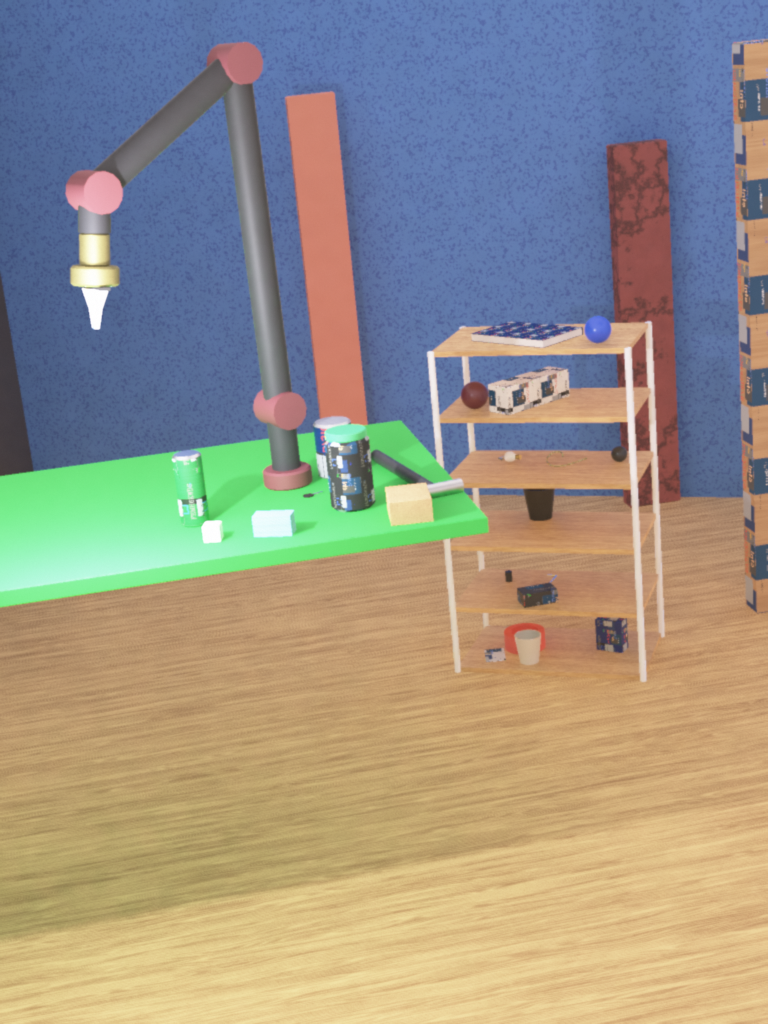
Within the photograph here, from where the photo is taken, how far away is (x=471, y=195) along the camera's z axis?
17.788 feet

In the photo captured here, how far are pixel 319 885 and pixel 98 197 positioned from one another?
1.48 m

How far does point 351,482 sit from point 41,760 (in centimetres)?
155.1

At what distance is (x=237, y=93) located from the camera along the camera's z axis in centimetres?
282.0

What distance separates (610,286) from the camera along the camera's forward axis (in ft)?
17.61

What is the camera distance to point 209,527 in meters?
2.77

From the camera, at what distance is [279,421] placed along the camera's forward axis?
299.0 centimetres

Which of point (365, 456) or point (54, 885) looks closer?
point (365, 456)

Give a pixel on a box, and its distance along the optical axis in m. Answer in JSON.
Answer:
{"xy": [409, 504], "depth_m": 2.758}

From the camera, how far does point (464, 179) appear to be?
17.755ft

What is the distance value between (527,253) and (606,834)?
258.8 cm

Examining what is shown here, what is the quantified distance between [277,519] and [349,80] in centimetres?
306.0

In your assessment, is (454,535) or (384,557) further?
(384,557)

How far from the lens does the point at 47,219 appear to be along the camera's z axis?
5975mm

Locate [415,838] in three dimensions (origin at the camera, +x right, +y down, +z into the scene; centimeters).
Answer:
(6.9, 71.1, 343.3)

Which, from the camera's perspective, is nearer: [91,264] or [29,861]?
[91,264]

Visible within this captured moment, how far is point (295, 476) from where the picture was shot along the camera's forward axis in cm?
302.6

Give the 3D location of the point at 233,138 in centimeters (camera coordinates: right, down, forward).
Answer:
(-27.2, -67.6, 285.1)
